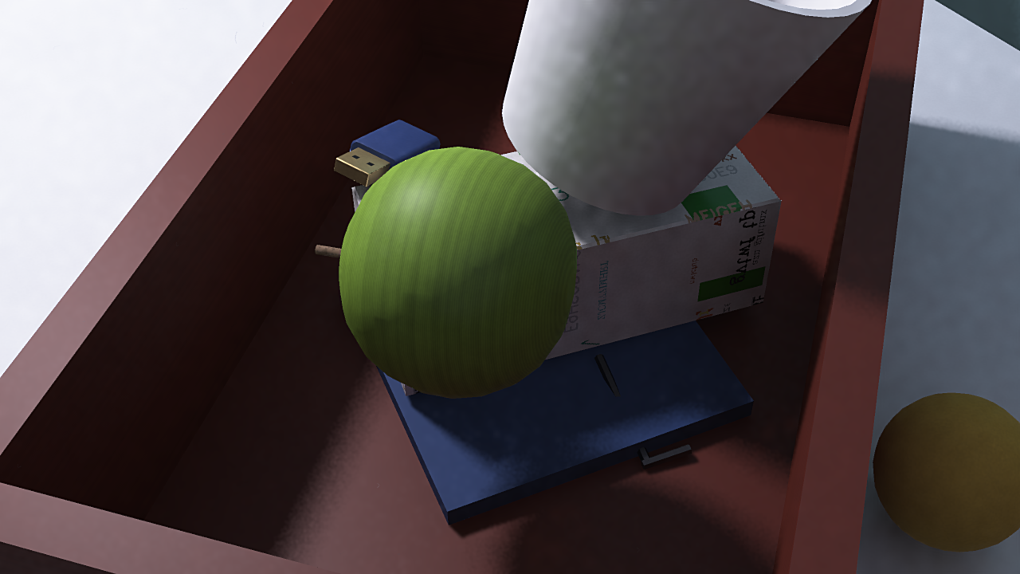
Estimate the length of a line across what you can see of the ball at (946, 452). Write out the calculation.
Real span ≈ 4.1 cm
Endpoints: (946, 393), (946, 550)
Apparent span = 550 − 393 = 157 px
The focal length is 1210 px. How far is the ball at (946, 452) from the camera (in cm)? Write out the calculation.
Depth = focal length × real span / apparent span = 1210 × 4.1 / 157 = 31.6 cm
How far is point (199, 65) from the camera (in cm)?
50.4
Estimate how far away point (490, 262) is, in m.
0.276
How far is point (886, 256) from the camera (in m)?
0.312
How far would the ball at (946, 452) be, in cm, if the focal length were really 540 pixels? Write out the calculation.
Depth = focal length × real span / apparent span = 540 × 4.1 / 157 = 14.1 cm
